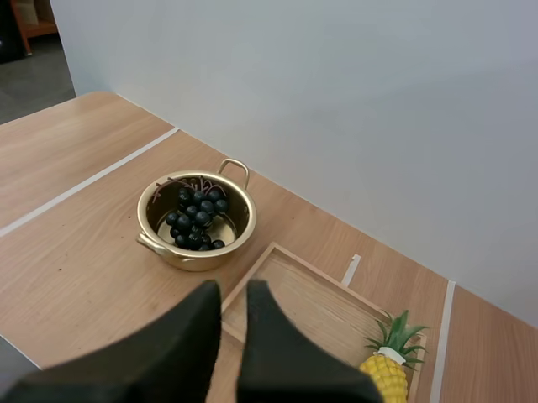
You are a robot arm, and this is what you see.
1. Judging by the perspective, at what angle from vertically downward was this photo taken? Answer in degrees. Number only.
46
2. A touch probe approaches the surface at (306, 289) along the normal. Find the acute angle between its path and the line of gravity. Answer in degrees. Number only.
1
